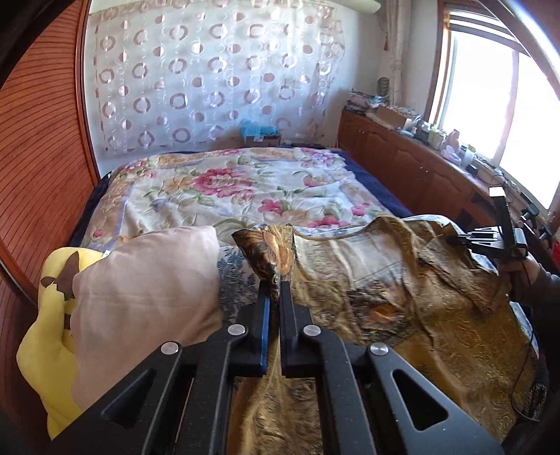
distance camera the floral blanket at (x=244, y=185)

About 0.88 meters.

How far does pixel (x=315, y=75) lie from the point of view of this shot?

About 1.52 meters.

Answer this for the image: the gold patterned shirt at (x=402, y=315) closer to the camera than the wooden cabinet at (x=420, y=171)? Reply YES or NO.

YES.

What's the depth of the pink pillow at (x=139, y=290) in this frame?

About 0.17 meters.

